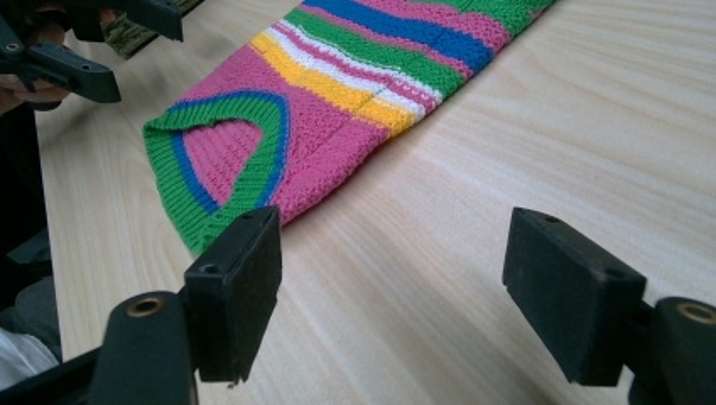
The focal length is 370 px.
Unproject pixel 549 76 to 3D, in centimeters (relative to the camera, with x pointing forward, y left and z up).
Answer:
(16.0, -8.4, 5.5)

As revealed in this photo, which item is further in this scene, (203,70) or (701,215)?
(203,70)

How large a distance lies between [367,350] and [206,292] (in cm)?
7.7

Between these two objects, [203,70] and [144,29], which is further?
[144,29]

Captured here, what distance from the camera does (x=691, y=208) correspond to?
0.113 metres

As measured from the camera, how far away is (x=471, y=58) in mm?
171

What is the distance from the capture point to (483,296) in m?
0.122

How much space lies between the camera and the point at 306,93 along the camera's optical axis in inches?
7.78

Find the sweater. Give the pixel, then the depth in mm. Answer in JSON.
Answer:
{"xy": [338, 102], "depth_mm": 186}

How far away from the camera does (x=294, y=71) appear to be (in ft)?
0.738

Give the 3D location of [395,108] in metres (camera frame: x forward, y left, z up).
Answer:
(0.169, -0.018, 0.043)

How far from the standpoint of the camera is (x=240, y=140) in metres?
0.210

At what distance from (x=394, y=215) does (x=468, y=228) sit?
0.100ft

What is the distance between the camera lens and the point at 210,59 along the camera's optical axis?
11.52 inches

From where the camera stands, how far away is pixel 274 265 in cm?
9.1

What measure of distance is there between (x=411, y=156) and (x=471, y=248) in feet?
0.173

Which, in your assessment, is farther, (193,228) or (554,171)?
(193,228)

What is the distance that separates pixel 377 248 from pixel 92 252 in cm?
18.0
